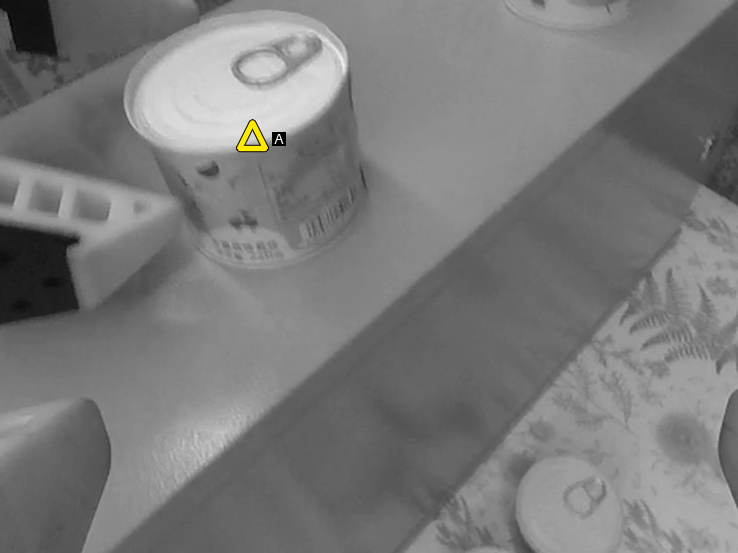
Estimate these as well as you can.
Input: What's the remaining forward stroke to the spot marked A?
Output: It's 110 millimetres.
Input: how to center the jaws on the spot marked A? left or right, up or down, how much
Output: 48 millimetres to the left and 7 millimetres up should do it.
